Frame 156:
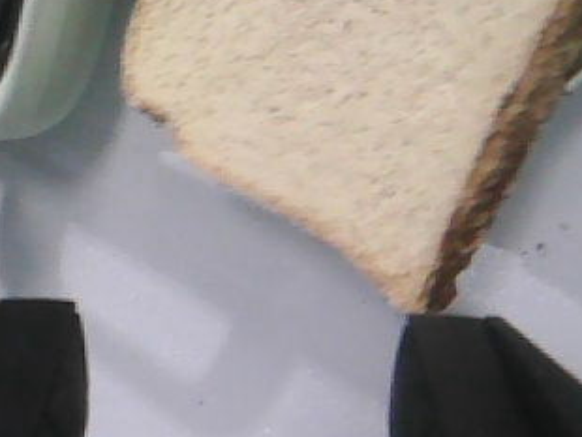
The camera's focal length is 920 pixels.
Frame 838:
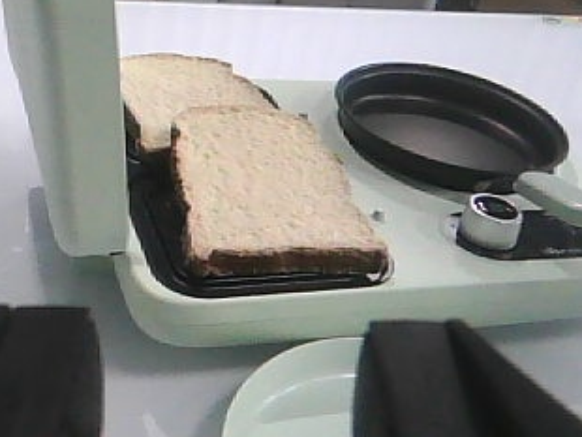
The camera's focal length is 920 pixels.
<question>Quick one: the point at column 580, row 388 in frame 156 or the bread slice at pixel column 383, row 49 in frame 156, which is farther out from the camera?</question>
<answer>bread slice at pixel column 383, row 49 in frame 156</answer>
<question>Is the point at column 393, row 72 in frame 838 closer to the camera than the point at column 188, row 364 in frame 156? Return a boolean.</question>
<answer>False</answer>
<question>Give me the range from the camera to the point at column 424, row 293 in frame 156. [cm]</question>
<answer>20.9</answer>
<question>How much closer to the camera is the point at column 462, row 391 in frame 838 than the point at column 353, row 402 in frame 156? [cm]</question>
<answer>16.5</answer>
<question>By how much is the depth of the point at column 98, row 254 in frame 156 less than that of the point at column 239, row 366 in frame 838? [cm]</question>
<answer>16.0</answer>
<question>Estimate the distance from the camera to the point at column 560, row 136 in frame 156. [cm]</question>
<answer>23.3</answer>
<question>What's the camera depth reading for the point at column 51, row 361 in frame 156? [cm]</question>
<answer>9.9</answer>
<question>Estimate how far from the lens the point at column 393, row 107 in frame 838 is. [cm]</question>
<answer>69.6</answer>
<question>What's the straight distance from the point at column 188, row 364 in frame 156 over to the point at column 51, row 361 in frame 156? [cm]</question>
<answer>21.3</answer>
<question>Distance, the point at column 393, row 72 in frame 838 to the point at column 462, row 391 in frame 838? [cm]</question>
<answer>61.7</answer>
